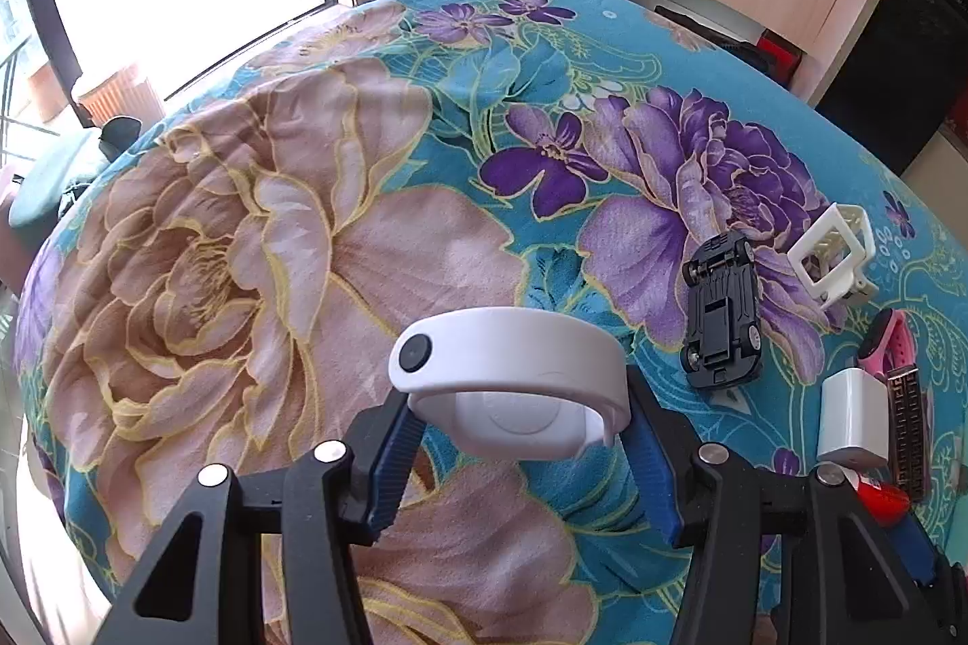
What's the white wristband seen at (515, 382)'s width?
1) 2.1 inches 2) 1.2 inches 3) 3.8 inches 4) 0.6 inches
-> 1
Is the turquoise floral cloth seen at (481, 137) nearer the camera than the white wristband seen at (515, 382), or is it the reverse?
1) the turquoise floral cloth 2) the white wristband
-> 2
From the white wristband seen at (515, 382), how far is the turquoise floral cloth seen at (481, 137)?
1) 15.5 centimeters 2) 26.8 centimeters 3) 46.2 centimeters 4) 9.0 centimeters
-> 1
